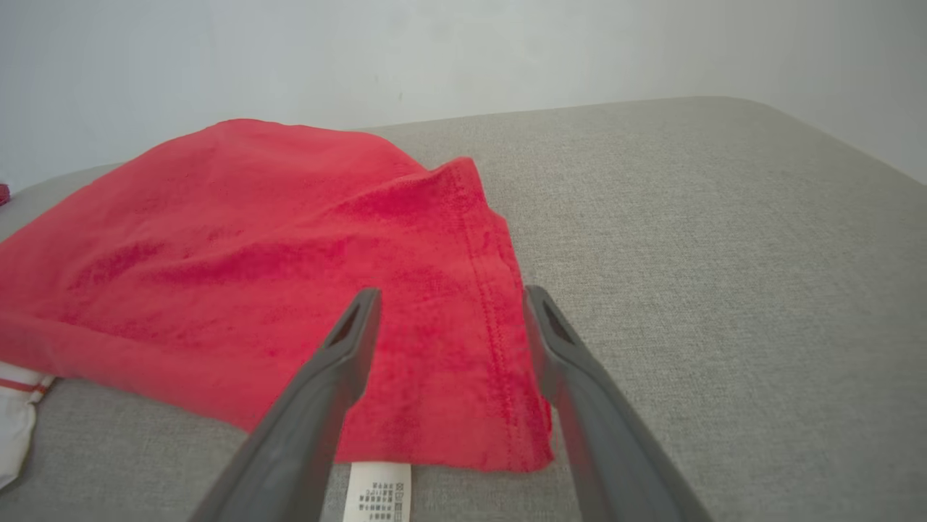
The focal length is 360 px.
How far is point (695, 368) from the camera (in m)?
0.154
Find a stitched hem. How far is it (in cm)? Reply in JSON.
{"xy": [493, 325], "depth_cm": 17.0}
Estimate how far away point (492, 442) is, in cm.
13.9
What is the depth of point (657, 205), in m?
0.233
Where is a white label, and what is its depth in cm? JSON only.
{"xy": [378, 492], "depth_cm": 13.4}
